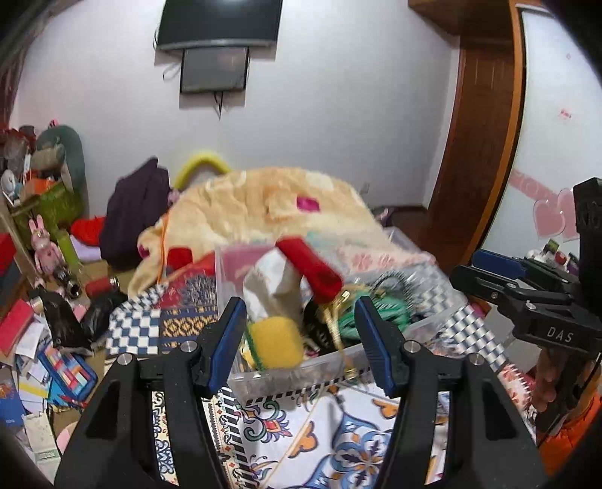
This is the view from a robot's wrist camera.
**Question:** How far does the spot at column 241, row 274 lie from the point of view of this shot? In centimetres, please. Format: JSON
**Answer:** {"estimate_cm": 28.1}

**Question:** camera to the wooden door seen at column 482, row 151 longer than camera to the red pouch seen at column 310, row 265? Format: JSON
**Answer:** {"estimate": true}

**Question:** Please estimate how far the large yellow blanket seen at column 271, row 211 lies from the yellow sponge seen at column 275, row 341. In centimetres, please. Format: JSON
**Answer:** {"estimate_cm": 59.7}

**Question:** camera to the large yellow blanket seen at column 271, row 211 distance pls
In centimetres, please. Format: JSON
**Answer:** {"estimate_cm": 71.2}

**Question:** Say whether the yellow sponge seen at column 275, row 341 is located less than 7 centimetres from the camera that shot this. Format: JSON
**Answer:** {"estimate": false}

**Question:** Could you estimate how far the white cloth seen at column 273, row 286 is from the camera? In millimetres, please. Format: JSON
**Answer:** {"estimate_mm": 190}

